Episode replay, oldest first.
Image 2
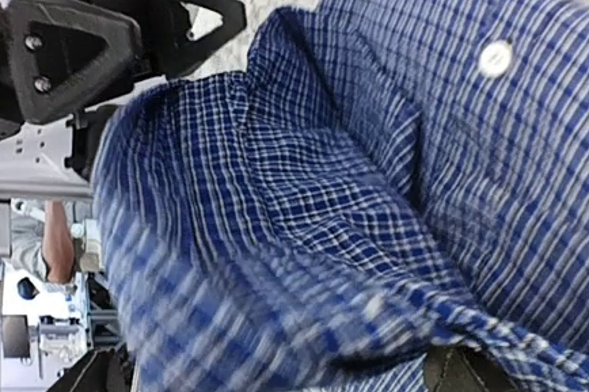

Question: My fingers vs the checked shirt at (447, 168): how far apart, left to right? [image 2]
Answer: Right 2.8 in

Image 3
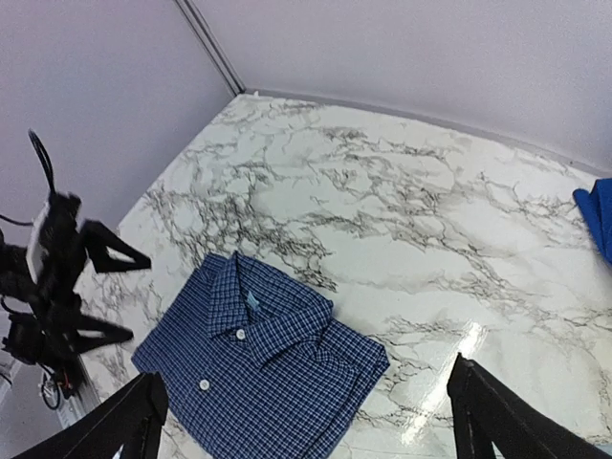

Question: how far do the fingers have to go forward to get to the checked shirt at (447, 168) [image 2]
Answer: 3.3 in

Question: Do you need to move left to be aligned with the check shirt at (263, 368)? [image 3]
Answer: Yes

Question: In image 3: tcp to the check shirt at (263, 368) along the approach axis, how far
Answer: 7.1 in

